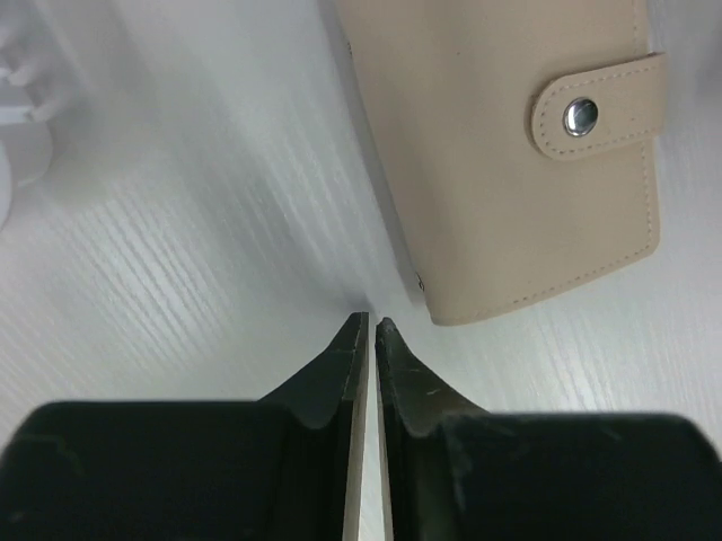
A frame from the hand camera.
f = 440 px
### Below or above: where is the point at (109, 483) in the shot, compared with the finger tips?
Below.

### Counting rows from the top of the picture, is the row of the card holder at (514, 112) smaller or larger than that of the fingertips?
Smaller.

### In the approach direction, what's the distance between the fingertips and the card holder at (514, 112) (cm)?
Approx. 2.6 cm.

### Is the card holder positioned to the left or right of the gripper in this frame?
Right.

